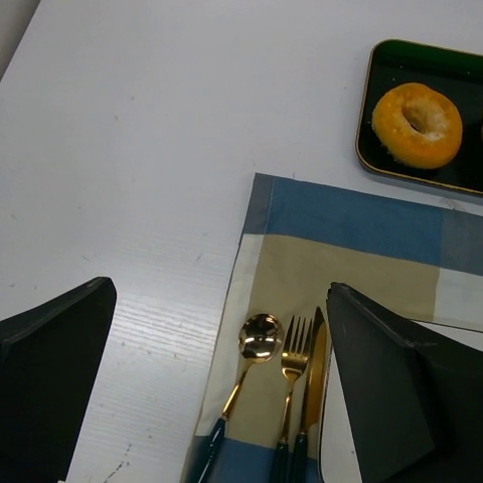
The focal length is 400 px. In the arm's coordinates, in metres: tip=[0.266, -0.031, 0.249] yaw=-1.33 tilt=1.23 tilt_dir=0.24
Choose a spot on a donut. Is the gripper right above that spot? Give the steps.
Donut: at (417, 123)
Where the gripper would land: (222, 349)
Error right in the image ≈ 0.205 m
Error up in the image ≈ 0.237 m
Image right, in the arm's axes = (cos(yaw), sin(yaw)) = (cos(-1.33), sin(-1.33)) = (0.238, -0.971)
Image up, in the arm's axes = (-sin(yaw), cos(yaw)) = (0.971, 0.238)
Move = error right × image right + error up × image up = 0.205 × (0.238, -0.971) + 0.237 × (0.971, 0.238) = (0.279, -0.143) m
Target = tip + move = (0.266, -0.031) + (0.279, -0.143) = (0.545, -0.174) m
Distance to move = √(0.279² + (-0.143)²) = 0.314 m
Lined up (within 0.02 m)? 0.314 ≥ 0.02, so no
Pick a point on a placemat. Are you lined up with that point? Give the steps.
Placemat: at (446, 267)
Where the gripper would land: (222, 349)
Error right in the image ≈ 0.219 m
Error up in the image ≈ 0.080 m
Image right, in the arm's axes = (cos(yaw), sin(yaw)) = (cos(-1.33), sin(-1.33)) = (0.238, -0.971)
Image up, in the arm's axes = (-sin(yaw), cos(yaw)) = (0.971, 0.238)
Move = error right × image right + error up × image up = 0.219 × (0.238, -0.971) + 0.080 × (0.971, 0.238) = (0.130, -0.194) m
Target = tip + move = (0.266, -0.031) + (0.130, -0.194) = (0.396, -0.225) m
Distance to move = √(0.130² + (-0.194)²) = 0.234 m
Lined up (within 0.02 m)? 0.234 ≥ 0.02, so no
